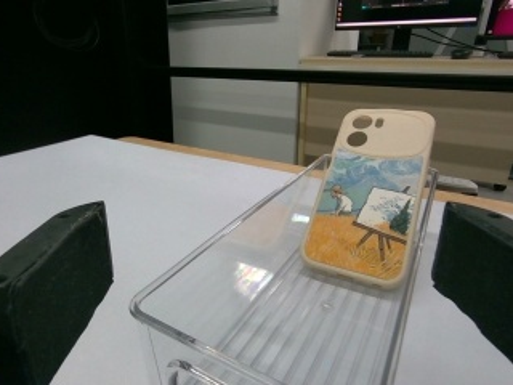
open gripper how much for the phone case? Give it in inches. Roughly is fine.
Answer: 3 inches
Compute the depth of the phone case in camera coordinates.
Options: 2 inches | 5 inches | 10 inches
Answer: 10 inches
